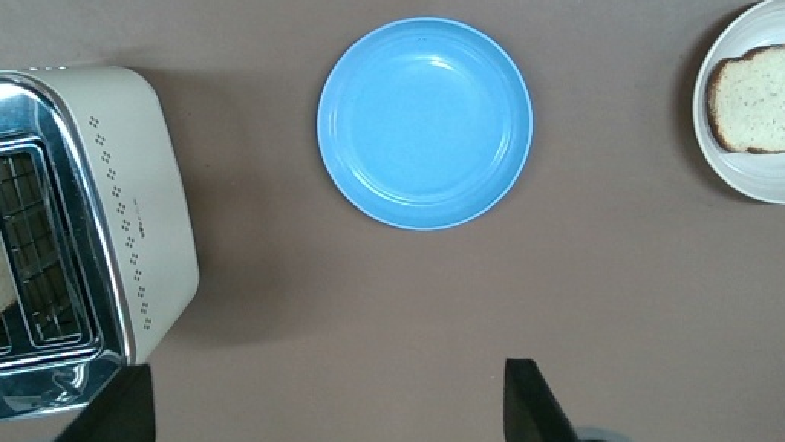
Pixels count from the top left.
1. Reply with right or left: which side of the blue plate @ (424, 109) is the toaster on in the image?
Left.
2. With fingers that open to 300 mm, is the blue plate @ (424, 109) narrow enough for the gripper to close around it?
Yes.
